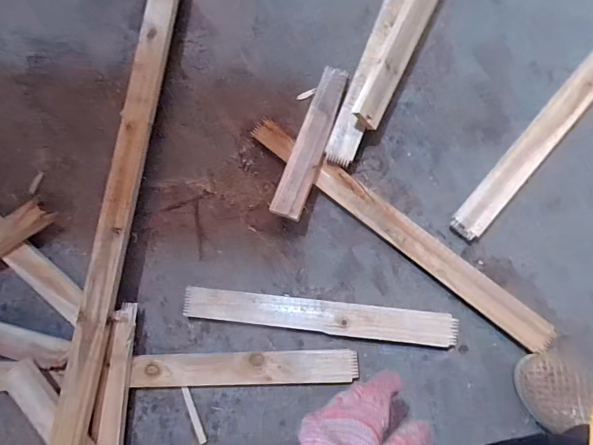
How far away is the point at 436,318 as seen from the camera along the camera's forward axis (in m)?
0.482

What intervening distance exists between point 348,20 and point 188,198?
1.162 ft

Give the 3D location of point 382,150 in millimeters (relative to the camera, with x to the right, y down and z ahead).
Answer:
(119, -100, 529)

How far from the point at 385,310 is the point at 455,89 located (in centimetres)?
31.9

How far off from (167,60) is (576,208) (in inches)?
24.05

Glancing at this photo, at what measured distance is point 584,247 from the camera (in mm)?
488

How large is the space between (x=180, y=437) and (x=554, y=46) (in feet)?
2.398

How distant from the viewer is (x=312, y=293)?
0.516 metres

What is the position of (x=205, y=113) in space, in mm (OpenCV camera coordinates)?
(-137, -164, 574)

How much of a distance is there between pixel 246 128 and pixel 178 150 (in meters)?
0.106

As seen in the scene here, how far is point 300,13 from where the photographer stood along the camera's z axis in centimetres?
57.8

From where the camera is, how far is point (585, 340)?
1.538 ft

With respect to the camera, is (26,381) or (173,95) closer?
(26,381)

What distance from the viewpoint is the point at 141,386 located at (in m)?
0.514

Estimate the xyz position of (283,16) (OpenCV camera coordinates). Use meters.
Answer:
(-0.020, -0.314, 0.581)

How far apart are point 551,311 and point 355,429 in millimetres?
327

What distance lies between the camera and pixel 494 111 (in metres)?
0.519

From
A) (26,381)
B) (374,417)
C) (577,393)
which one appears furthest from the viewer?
(26,381)

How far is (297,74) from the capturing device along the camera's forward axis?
569 mm

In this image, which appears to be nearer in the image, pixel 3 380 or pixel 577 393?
pixel 577 393

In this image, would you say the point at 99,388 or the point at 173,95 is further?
the point at 173,95

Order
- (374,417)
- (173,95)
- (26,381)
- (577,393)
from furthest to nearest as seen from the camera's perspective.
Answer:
(173,95) > (26,381) > (577,393) > (374,417)

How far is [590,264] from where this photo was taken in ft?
1.595
